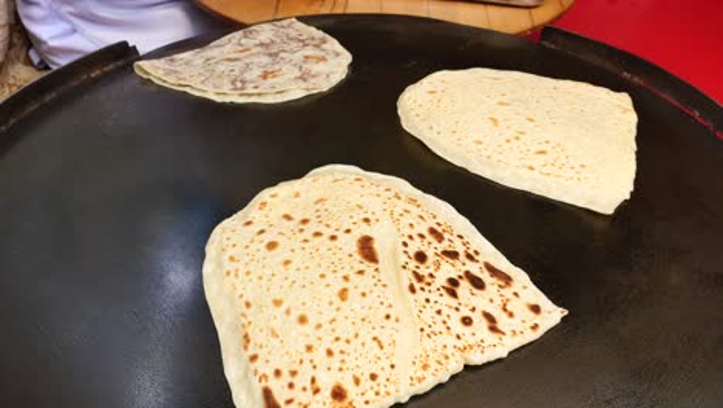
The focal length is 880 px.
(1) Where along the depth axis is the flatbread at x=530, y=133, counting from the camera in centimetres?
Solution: About 105 cm.
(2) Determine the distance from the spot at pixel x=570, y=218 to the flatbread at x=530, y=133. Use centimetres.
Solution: Somewhere around 13 cm.
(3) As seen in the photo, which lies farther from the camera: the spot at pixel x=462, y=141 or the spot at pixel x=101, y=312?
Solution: The farther one is the spot at pixel x=462, y=141.
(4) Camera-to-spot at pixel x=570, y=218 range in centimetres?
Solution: 97 cm or so.
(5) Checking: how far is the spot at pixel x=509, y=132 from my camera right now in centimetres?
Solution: Estimated at 105 cm.
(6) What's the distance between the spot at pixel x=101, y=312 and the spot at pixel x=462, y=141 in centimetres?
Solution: About 46 cm.
